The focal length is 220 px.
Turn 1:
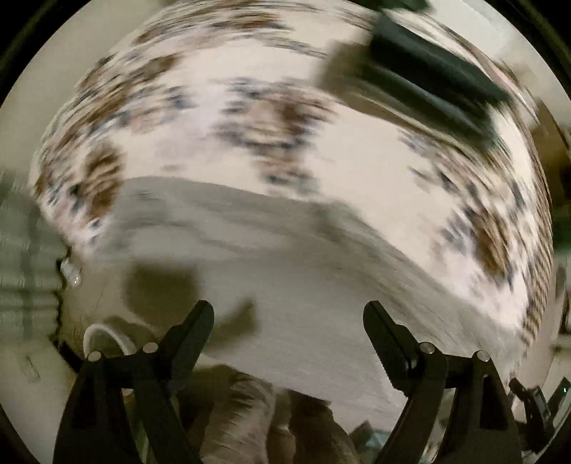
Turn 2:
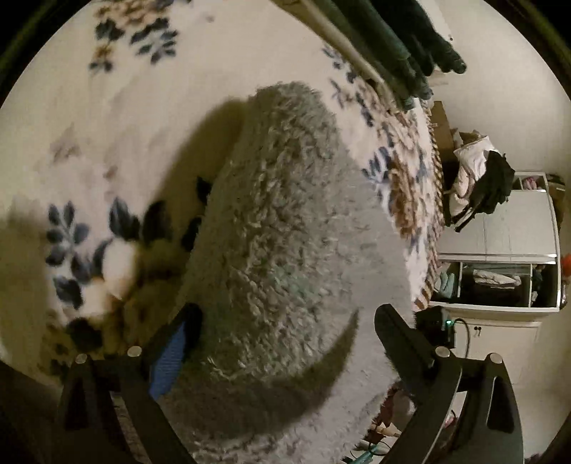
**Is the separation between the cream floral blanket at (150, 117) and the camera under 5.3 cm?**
No

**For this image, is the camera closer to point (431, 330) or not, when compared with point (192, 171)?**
No

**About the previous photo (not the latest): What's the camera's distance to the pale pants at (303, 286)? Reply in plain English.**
29.6 cm, roughly.

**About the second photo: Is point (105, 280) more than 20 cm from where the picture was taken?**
No

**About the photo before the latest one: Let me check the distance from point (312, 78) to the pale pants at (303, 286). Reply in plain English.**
They're about 40.8 cm apart.

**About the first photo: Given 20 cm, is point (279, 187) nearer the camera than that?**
No

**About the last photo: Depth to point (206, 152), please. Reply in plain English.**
About 12.0 cm.

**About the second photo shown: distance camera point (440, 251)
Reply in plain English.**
Around 233.6 cm.

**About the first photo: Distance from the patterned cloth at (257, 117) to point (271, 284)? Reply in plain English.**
Close to 27.5 cm.

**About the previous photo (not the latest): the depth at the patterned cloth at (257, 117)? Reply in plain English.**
I'd estimate 32.9 cm.

